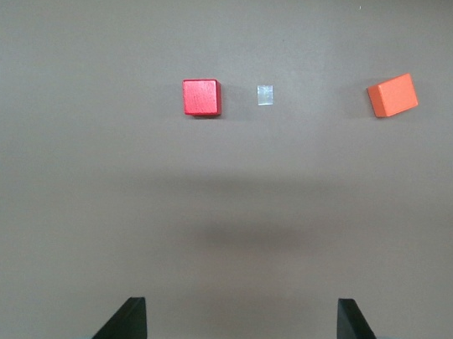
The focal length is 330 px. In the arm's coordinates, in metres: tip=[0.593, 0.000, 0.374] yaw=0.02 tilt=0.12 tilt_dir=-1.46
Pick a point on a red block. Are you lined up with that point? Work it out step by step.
Red block: at (202, 95)
Going straight down, the gripper lands at: (254, 172)
Offset right in the picture ≈ -0.072 m
Offset up in the picture ≈ 0.122 m
Picture right, in the arm's axes = (cos(yaw), sin(yaw)) = (cos(0.02), sin(0.02)) = (1.000, 0.020)
Picture up, in the arm's axes = (-sin(yaw), cos(yaw)) = (-0.020, 1.000)
Move = offset right × picture right + offset up × picture up = -0.072 × (1.000, 0.020) + 0.122 × (-0.020, 1.000) = (-0.074, 0.121) m
New position = tip + move = (0.593, 0.000) + (-0.074, 0.121) = (0.519, 0.121) m
Length of the move = √((-0.074)² + 0.121²) = 0.142 m
Lined up (within 0.02 m)? 0.142 ≥ 0.02, so no
